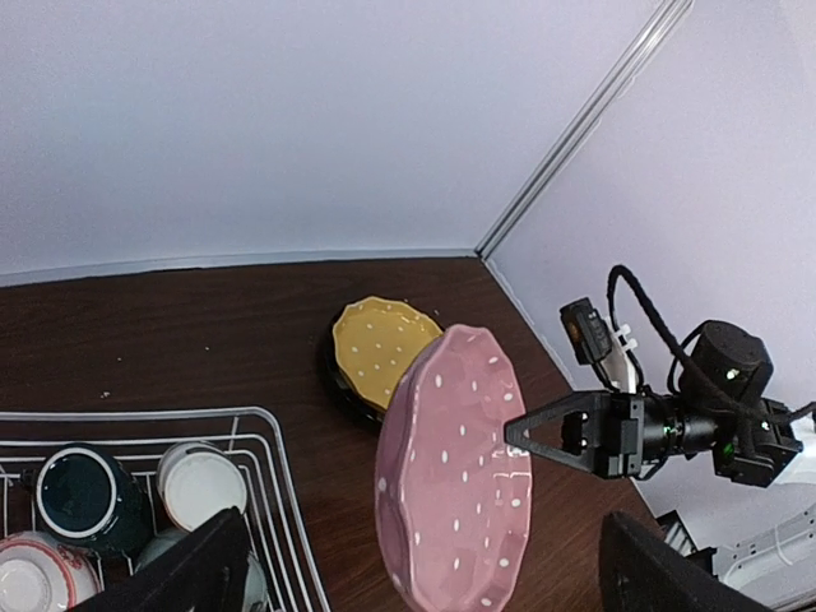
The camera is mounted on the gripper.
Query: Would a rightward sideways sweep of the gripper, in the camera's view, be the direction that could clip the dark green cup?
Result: no
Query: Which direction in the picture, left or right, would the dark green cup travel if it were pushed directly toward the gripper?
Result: right
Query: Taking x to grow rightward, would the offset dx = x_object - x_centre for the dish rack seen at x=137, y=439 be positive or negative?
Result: negative
